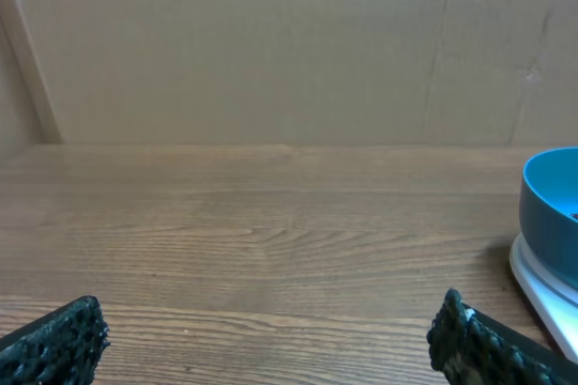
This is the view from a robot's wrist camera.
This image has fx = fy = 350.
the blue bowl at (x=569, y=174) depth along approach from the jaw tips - 23.2 cm.
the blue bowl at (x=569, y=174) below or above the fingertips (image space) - Above.
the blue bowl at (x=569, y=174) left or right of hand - Right.
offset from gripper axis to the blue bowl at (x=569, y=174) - Right: 28.1 cm and down: 5.6 cm.
